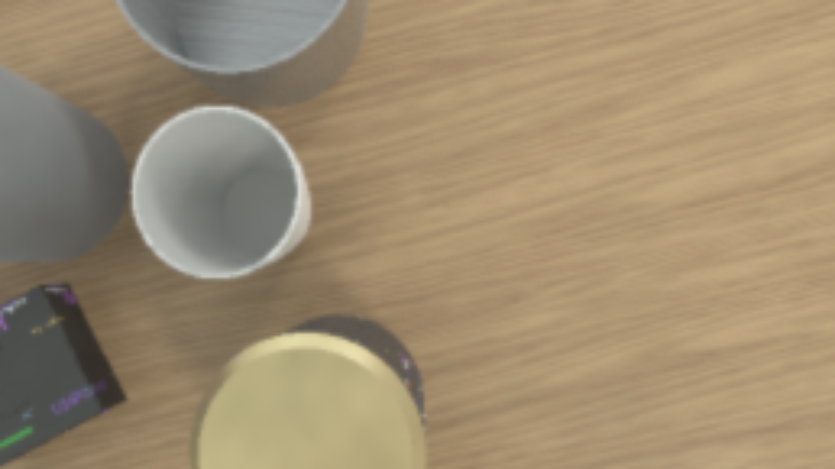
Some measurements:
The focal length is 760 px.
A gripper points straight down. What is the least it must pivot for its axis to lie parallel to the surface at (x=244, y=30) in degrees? 90
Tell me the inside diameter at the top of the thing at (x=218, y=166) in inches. 2.2
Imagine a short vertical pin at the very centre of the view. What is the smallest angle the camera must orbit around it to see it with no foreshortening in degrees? 87
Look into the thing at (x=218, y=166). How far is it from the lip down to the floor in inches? 3.3
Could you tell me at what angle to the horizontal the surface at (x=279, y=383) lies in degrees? 0
